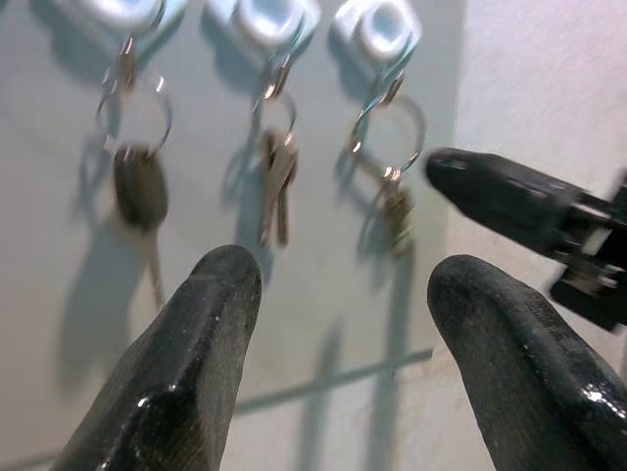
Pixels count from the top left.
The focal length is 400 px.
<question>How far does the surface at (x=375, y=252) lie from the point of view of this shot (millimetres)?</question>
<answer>243 millimetres</answer>
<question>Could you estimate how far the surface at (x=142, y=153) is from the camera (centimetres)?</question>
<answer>16.5 centimetres</answer>
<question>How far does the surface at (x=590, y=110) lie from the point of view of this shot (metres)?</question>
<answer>0.329 metres</answer>
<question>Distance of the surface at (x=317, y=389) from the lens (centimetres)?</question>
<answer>24.9 centimetres</answer>
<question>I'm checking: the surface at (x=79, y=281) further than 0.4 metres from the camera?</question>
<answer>no</answer>
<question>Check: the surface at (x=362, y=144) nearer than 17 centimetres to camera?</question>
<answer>no</answer>
